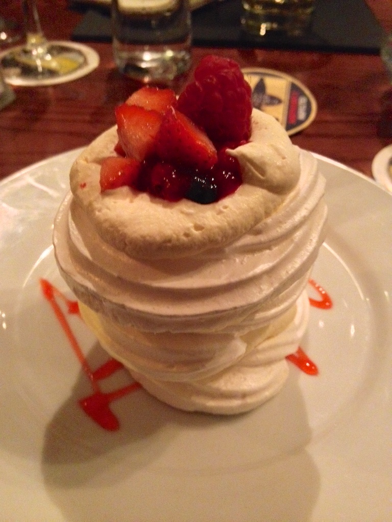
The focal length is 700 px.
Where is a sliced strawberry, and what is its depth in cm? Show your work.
Position in the image: (184, 142)
Edge pixels: (162, 123), (212, 166)
Size in pixels = sqrt((212 - 162)^2 + (166 - 123)^2) = 66 px
Actual size ≈ 1.9 cm
Distance from the camera = focal length * actual size / size in pixels = 700 * 1.9 / 66 = 20.2 cm
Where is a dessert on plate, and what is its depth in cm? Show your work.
Position in the image: (194, 241)
Edge pixels: (199, 64), (207, 411)
Size in pixels = sqrt((207 - 199)^2 + (411 - 64)^2) = 347 px
Actual size ≈ 10.5 cm
Distance from the camera = focal length * actual size / size in pixels = 700 * 10.5 / 347 = 21.2 cm
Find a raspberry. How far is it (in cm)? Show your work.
Position in the image: (218, 101)
Edge pixels: (205, 57), (231, 141)
Size in pixels = sqrt((231 - 205)^2 + (141 - 57)^2) = 88 px
Actual size ≈ 2.7 cm
Distance from the camera = focal length * actual size / size in pixels = 700 * 2.7 / 88 = 21.5 cm
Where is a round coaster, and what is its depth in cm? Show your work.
Position in the image: (282, 98)
Edge pixels: (243, 68), (311, 122)
Size in pixels = sqrt((311 - 243)^2 + (122 - 68)^2) = 87 px
Actual size ≈ 4.8 cm
Distance from the camera = focal length * actual size / size in pixels = 700 * 4.8 / 87 = 38.6 cm
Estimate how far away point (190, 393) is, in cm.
23.5
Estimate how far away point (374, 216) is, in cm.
29.6
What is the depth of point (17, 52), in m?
0.451
